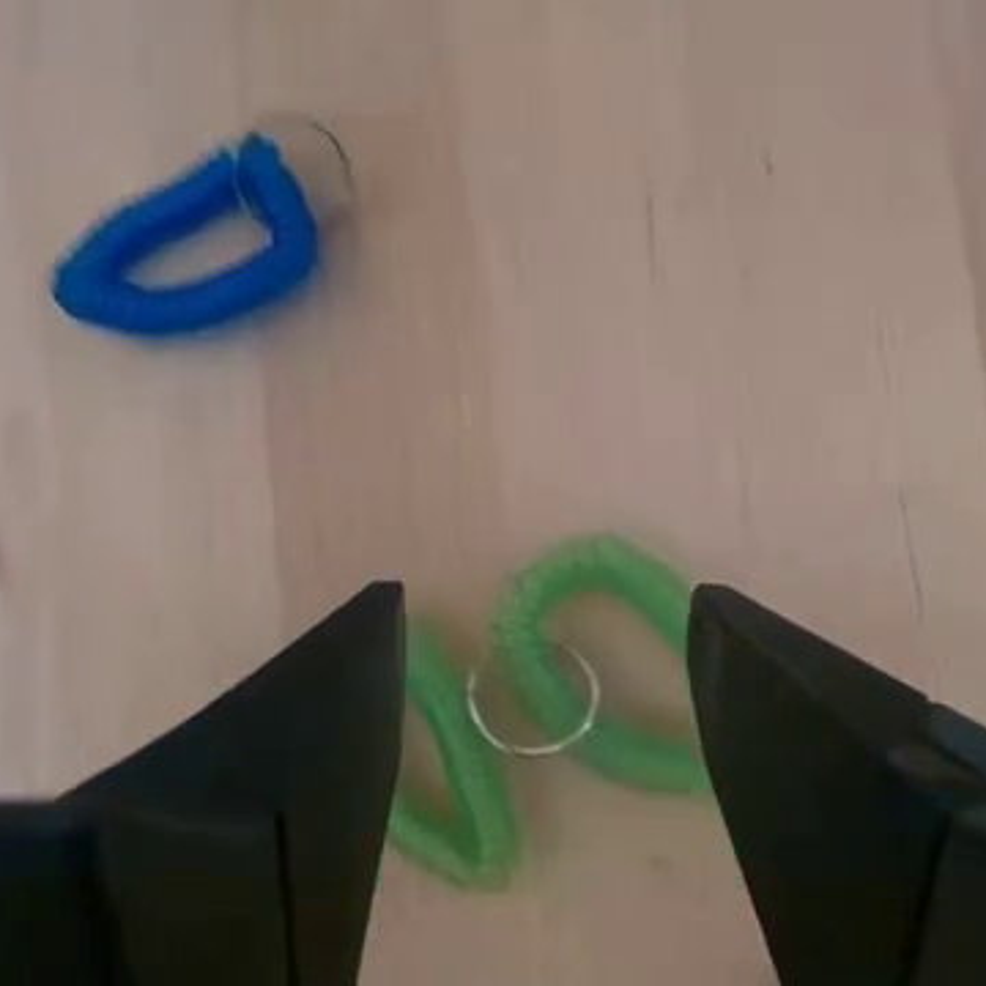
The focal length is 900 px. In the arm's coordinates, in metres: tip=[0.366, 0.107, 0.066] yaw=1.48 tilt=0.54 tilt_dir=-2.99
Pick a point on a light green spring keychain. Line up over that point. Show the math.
Light green spring keychain: pixel (461, 847)
Spot straight below the gripper: (574, 644)
Gap right in the picture ≈ -0.022 m
Gap up in the picture ≈ -0.038 m
Picture right, in the arm's axes = (cos(yaw), sin(yaw)) = (cos(1.48), sin(1.48)) = (0.091, 0.996)
Picture up, in the arm's axes = (-sin(yaw), cos(yaw)) = (-0.996, 0.091)
Move = gap right · picture right + gap up · picture up = -0.022 · (0.091, 0.996) + (-0.038) · (-0.996, 0.091) = (0.036, -0.025) m
New position = tip + move = (0.366, 0.107) + (0.036, -0.025) = (0.402, 0.082) m
Length of the move = √(0.036² + (-0.025)²) = 0.044 m
Lined up to begin with (within 0.02 m)? 0.044 ≥ 0.02, so no
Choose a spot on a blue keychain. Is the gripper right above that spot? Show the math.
Blue keychain: pixel (242, 179)
Spot straight below the gripper: (574, 644)
Gap right in the picture ≈ -0.065 m
Gap up in the picture ≈ 0.094 m
Picture right, in the arm's axes = (cos(yaw), sin(yaw)) = (cos(1.48), sin(1.48)) = (0.091, 0.996)
Picture up, in the arm's axes = (-sin(yaw), cos(yaw)) = (-0.996, 0.091)
Move = gap right · picture right + gap up · picture up = -0.065 · (0.091, 0.996) + 0.094 · (-0.996, 0.091) = (-0.100, -0.056) m
New position = tip + move = (0.366, 0.107) + (-0.100, -0.056) = (0.266, 0.051) m
Length of the move = √((-0.100)² + (-0.056)²) = 0.115 m
Lined up (within 0.02 m)? 0.115 ≥ 0.02, so no
